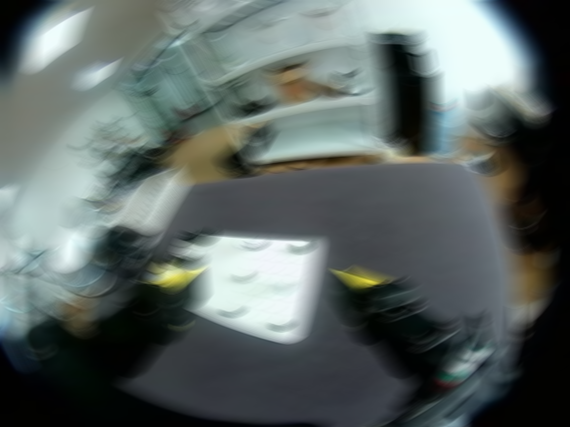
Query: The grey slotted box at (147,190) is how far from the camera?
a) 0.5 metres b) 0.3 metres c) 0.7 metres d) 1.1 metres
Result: c)
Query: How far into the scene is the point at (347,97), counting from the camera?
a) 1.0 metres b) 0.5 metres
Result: a)
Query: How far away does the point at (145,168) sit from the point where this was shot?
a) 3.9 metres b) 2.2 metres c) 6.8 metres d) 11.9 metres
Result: b)
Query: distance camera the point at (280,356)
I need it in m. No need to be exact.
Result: 0.2 metres
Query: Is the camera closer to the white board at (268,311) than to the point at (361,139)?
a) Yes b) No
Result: a)
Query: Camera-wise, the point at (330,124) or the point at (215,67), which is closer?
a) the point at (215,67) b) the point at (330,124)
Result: b)
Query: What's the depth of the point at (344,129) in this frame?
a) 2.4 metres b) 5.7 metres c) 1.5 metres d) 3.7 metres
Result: c)
